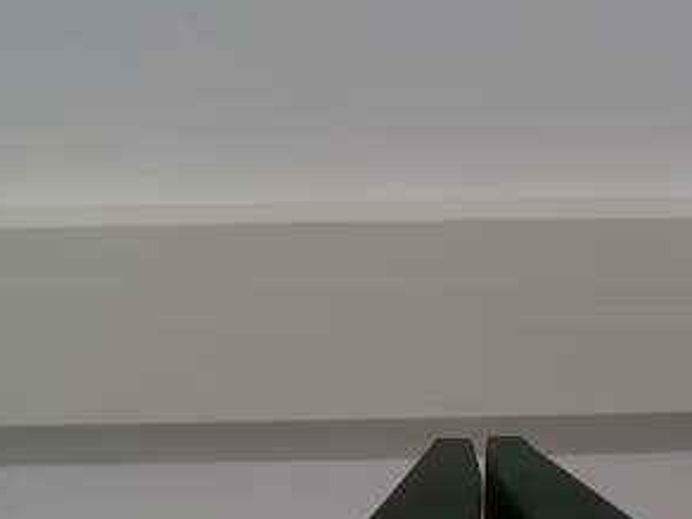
Operator: What depth would a depth sensor at the camera report for pixel (567, 174) in cm? Format: JSON
Robot: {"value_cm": 45.7}
Operator: From where this photo was taken, how far away is pixel (548, 50) in cm? Format: JSON
Robot: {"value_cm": 44.1}
Operator: How far is pixel (475, 29) located from pixel (548, 50) in cm? Format: JSON
Robot: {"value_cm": 3.6}
Operator: Range to pixel (629, 223) in cm? Format: JSON
Robot: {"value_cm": 44.3}
Operator: Estimate how far pixel (567, 174) lies from pixel (138, 62) in the physical scene. Report lengths in cm. Format: JSON
Robot: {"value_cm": 21.3}
